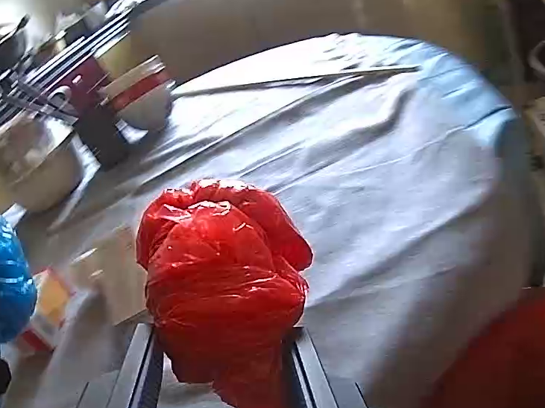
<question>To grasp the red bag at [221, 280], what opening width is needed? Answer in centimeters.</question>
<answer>4.1 centimetres</answer>
